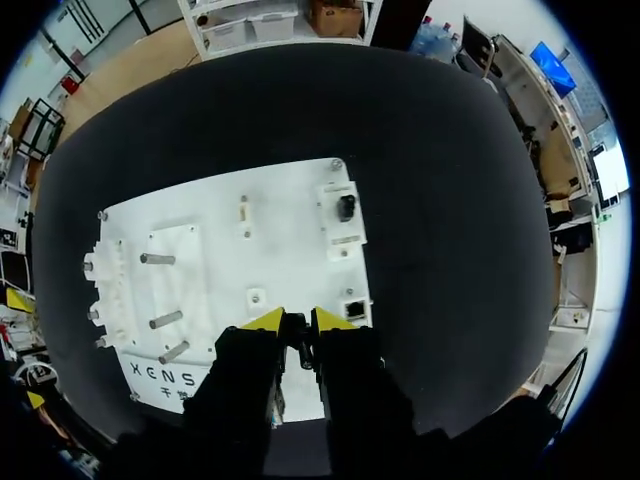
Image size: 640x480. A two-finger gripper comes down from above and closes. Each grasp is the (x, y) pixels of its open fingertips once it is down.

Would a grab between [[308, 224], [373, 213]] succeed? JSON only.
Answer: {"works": true}

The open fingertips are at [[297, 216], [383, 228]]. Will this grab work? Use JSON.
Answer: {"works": true}

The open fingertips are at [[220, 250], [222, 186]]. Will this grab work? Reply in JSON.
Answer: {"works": false, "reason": "misses"}

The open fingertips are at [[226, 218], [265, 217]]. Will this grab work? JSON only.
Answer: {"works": true}

